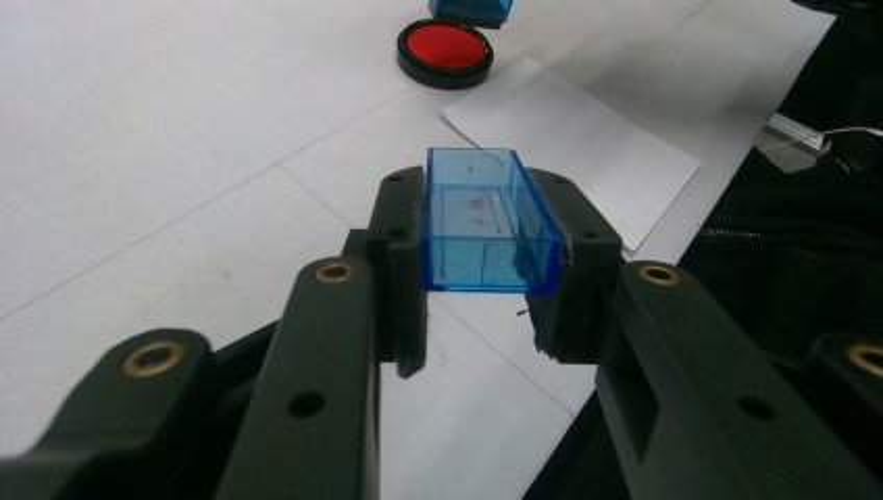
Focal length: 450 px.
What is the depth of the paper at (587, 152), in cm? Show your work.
Actual size: about 14.5 cm
Edges: (486, 84), (667, 207)
Size in pixels = sqrt((667 - 486)^2 + (207 - 84)^2) = 219 px
Distance = focal length * actual size / size in pixels = 450 * 14.5 / 219 = 29.8 cm
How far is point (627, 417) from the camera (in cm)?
7.6
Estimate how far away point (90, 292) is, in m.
0.193
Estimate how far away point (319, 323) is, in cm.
6.8
